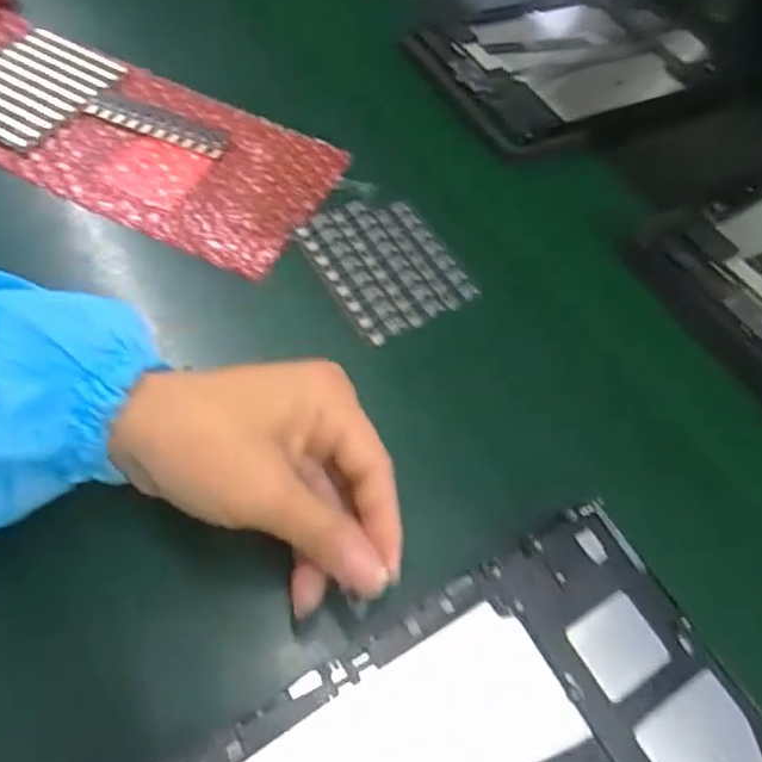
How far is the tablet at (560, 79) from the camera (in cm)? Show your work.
Opposite edges: (449, 97), (695, 36)
Actual size ~ 20.7 cm
Size in pixels = sqrt((695 - 449)**2 + (97 - 36)**2) = 253 px
Focal length ~ 680 px
Depth = focal length * actual size / size in pixels = 680 * 20.7 / 253 = 55.6 cm
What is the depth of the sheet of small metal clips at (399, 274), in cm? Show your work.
Opposite edges: (341, 203), (427, 324)
Actual size ~ 8.5 cm
Size in pixels = sqrt((427 - 341)**2 + (324 - 203)**2) = 148 px
Depth = focal length * actual size / size in pixels = 680 * 8.5 / 148 = 39.1 cm
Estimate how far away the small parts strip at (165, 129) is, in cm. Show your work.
Opposite edges: (92, 100), (227, 147)
Actual size ~ 9.4 cm
Size in pixels = sqrt((227 - 92)**2 + (147 - 100)**2) = 143 px
Depth = focal length * actual size / size in pixels = 680 * 9.4 / 143 = 44.7 cm
